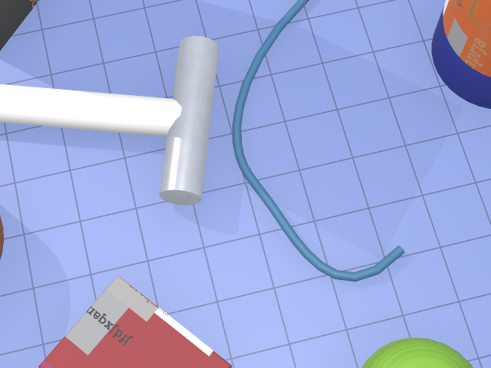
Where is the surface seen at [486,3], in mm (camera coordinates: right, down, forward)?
(139, -104, 541)

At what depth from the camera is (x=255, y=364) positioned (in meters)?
0.570

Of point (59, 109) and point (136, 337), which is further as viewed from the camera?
point (59, 109)

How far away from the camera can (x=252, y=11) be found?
661 millimetres

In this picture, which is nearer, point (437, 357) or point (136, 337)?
point (437, 357)

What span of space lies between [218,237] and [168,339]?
3.22 inches

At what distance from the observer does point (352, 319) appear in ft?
1.905

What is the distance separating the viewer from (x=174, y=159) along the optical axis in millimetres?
592

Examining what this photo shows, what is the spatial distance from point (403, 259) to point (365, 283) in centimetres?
2.9

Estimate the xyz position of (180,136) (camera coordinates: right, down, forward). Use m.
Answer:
(-0.041, -0.030, 0.597)

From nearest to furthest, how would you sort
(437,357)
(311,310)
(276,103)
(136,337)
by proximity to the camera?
(437,357) → (136,337) → (311,310) → (276,103)

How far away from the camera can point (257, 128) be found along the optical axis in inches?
24.73

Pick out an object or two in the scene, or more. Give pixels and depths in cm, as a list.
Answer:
- hammer (138,116): 60.4 cm

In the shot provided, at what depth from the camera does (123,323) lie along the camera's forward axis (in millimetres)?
550

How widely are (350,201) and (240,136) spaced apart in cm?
8.4

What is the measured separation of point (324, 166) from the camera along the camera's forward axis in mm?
618

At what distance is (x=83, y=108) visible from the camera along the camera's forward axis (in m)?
0.605

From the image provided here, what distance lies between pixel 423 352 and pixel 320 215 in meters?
0.128
